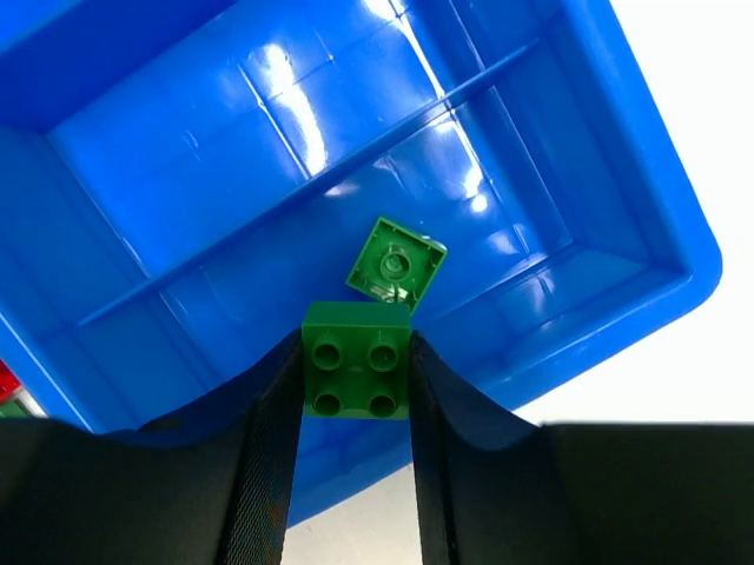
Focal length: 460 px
Must the blue tray @ x=205, y=158 travel right to line up horizontally with the gripper, which stays where it is? Answer yes or no.
Answer: yes
Compared to the blue tray @ x=205, y=158, does the green brick @ x=357, y=341 lie to the left or the right in this wrist-camera image?
Answer: right
Suppose the blue tray @ x=205, y=158 doesn't move. Would the green brick @ x=357, y=341 have to travel farther from the camera or closer to the camera to reach it?
Answer: farther
In the image, to move the blue tray @ x=205, y=158 to the green brick @ x=357, y=341, is the direction down or up?
Answer: down
